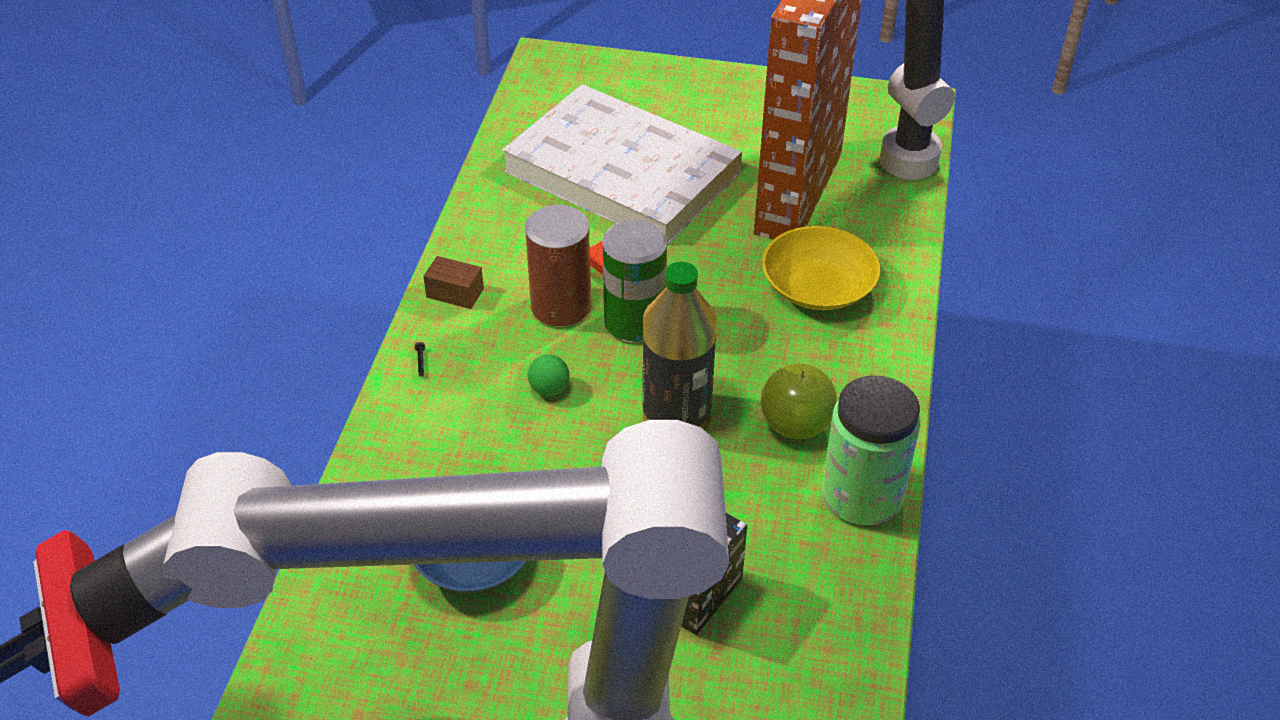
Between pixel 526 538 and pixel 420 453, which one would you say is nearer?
pixel 526 538

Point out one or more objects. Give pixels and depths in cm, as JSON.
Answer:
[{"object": "can", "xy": [558, 265], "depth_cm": 146.9}, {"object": "box", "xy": [803, 108], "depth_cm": 149.4}]

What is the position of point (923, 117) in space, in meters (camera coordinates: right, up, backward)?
(0.325, 0.278, -1.643)

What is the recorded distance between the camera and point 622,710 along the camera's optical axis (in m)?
1.060

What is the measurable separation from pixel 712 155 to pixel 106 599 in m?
0.904

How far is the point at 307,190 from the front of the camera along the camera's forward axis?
2713 millimetres

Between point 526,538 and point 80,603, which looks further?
point 80,603

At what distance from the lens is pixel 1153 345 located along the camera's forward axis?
243.8 centimetres

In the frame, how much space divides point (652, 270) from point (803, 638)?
404 mm

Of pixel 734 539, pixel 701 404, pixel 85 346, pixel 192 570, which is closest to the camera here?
pixel 192 570

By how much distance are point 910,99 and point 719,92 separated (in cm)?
28.9

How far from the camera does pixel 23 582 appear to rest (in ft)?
6.879

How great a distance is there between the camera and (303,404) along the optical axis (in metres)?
2.339

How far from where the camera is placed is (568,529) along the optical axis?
0.928m

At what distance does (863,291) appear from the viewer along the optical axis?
1551mm

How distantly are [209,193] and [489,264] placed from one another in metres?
1.291

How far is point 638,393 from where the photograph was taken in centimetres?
147.3

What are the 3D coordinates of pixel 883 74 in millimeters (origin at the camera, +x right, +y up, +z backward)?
(507, 594, -2977)
